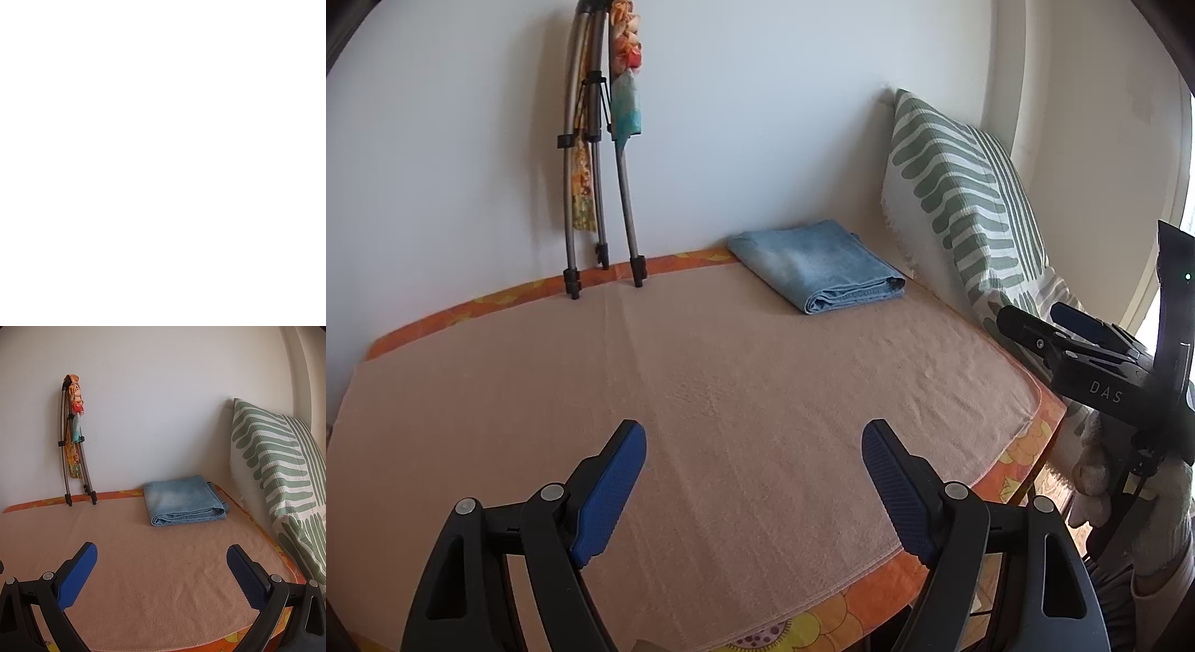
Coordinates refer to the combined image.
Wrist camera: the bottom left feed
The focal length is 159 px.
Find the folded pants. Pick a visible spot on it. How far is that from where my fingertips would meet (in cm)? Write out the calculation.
Where the fingertips would meet: at (161, 539), depth ≈ 12.9 cm
Folded pants: at (182, 500), depth ≈ 51.5 cm
Forward = object depth - fingertip depth = 51.5 - 12.9 = 38.6 cm
Right of the fingertips ≈ 7.4 cm
Down from the fingertips ≈ -2.4 cm
Straight-line distance = sqrt(forward^2 + right^2 + down^2) = sqrt(38.6^2 + 7.4^2 + (-2.4)^2) = 39.4 cm
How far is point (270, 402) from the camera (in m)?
0.55
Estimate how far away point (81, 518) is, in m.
0.48
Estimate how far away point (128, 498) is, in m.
0.61
